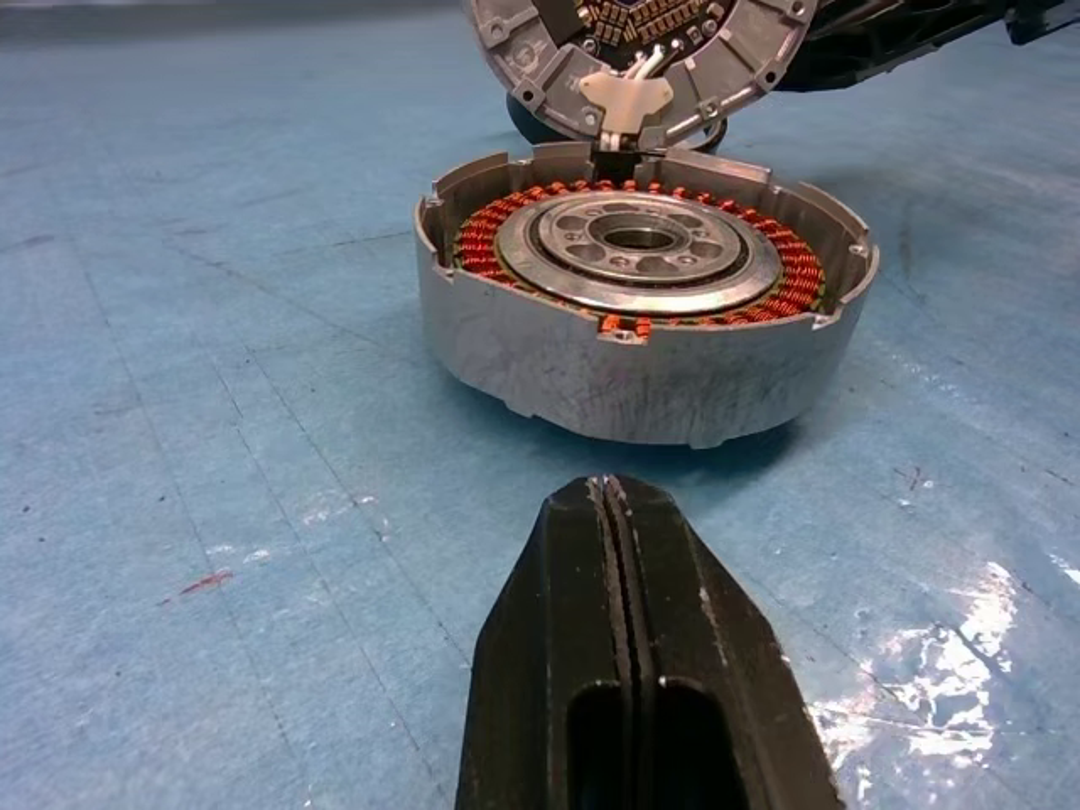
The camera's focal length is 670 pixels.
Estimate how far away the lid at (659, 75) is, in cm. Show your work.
Actual size ≈ 7.1 cm
Edge pixels: (496, 75), (782, 75)
Size in pixels = 782 - 496 = 286 px
Distance from the camera = focal length · actual size / size in pixels = 670 · 7.1 / 286 = 16.6 cm
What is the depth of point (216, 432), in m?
0.13
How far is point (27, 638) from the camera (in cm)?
9.5
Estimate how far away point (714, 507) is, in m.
0.12
